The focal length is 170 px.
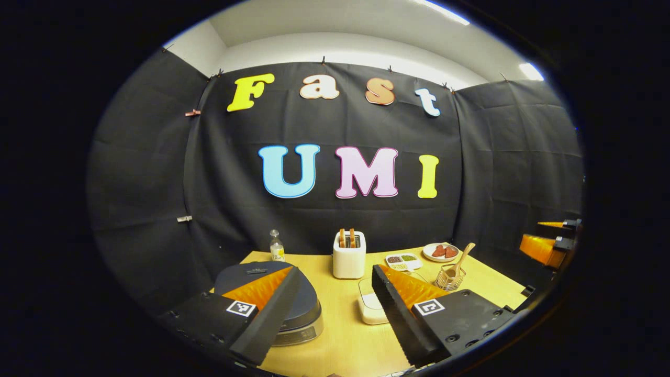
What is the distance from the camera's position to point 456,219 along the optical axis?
855mm

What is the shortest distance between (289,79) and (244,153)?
635 millimetres

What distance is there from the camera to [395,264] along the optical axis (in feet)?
2.137

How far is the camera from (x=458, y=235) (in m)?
0.753

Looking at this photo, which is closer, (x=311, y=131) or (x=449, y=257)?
(x=449, y=257)

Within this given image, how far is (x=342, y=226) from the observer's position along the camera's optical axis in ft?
2.870

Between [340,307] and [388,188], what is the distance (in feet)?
2.280

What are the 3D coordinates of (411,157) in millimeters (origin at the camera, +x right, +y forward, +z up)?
(443, 888, 232)

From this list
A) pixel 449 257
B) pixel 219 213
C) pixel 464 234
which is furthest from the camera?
pixel 219 213

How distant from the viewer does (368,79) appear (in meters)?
0.856

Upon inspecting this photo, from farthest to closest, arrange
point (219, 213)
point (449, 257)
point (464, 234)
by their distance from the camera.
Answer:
point (219, 213) → point (464, 234) → point (449, 257)

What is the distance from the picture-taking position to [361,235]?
684 millimetres

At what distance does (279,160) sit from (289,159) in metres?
0.057

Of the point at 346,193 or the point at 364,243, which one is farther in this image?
the point at 346,193

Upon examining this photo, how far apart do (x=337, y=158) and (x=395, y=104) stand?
1.818 feet

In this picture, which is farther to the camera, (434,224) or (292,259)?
(434,224)

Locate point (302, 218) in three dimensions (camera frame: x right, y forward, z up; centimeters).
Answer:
(-17.5, 86.6, -15.8)

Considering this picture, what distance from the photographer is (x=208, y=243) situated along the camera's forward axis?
78.1cm

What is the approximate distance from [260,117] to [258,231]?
769 millimetres

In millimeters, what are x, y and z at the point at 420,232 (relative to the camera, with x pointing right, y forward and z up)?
(504, 881, -269)

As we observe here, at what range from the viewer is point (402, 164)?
34.91 inches

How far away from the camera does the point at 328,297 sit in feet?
1.550

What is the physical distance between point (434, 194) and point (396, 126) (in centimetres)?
51.2
